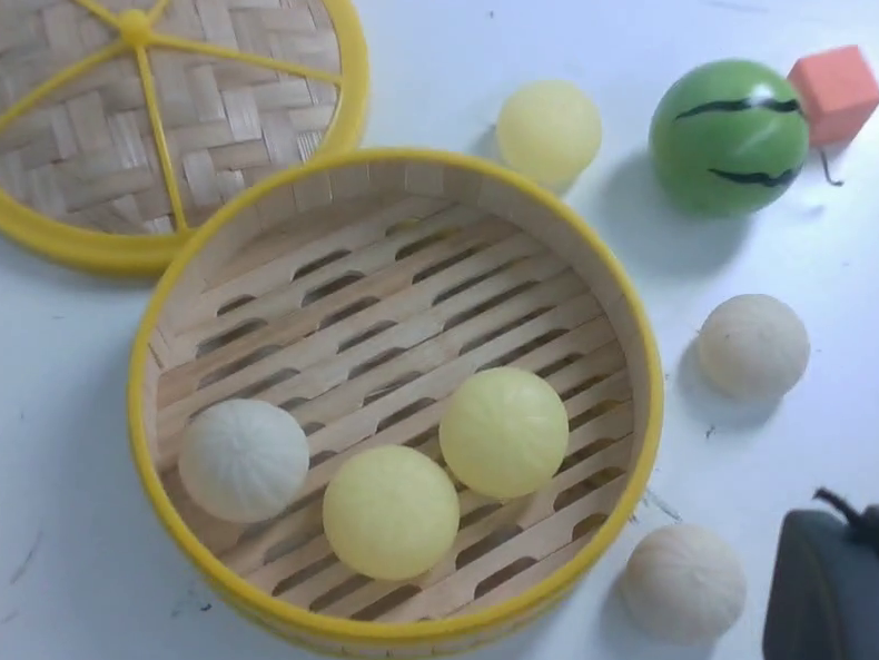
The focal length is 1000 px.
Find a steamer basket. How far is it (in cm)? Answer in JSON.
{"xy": [137, 411], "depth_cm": 39.9}
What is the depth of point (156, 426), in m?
0.438
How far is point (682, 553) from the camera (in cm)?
42.3
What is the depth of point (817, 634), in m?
0.097
